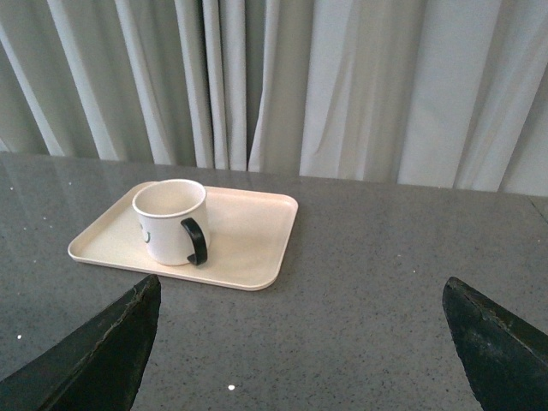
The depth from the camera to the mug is 49.9 centimeters.
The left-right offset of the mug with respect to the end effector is 16.2 centimeters to the left.
